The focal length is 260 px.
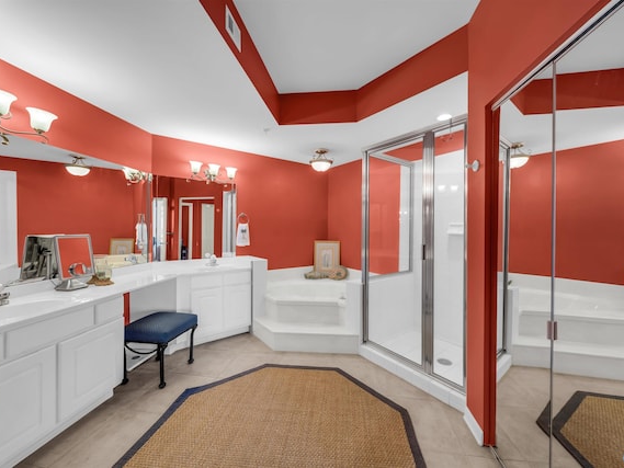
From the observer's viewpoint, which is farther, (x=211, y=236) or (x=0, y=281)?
(x=211, y=236)

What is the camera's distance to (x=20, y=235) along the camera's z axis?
190cm

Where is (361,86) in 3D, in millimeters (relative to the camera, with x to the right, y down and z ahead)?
(492, -1468, 2608)

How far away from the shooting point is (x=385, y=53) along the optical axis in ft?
6.91

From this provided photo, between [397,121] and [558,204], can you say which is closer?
[558,204]

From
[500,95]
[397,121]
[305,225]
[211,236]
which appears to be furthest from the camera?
[305,225]

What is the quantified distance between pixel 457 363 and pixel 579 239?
75.5 inches

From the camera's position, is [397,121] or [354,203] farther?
[354,203]

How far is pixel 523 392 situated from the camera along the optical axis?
1350mm

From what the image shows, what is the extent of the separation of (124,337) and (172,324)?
0.35 metres

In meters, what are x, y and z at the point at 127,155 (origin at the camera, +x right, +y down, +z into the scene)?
(-1.99, -0.85, 2.89)

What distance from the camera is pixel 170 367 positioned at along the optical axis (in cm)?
256

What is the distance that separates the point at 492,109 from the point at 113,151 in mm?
3307

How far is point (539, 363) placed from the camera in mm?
1227

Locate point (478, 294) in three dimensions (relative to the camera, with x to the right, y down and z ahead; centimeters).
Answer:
(106, 38, 165)

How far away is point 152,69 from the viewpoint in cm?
192

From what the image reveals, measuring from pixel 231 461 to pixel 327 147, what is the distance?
10.7ft

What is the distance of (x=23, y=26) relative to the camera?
152cm

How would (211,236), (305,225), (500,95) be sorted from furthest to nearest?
1. (305,225)
2. (211,236)
3. (500,95)

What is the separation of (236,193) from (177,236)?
963 millimetres

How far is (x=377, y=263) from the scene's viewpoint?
327cm

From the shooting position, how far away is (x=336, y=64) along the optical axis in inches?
89.4

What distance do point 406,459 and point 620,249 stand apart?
150 centimetres
